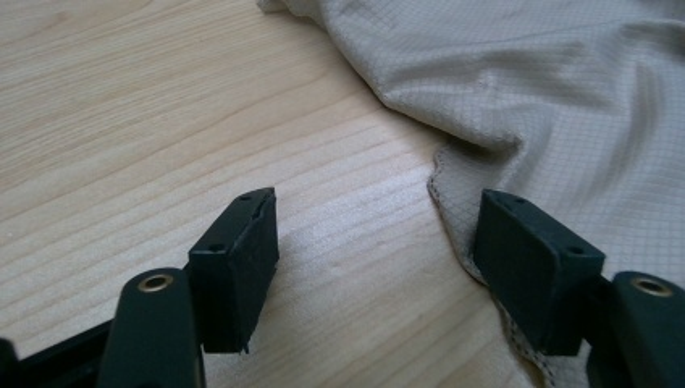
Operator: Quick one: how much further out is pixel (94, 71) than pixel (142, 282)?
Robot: 0.082 m
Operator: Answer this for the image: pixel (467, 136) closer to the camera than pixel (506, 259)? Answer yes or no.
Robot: no
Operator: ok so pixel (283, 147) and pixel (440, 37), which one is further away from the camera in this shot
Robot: pixel (440, 37)
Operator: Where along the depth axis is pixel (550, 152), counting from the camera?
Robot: 0.127 m
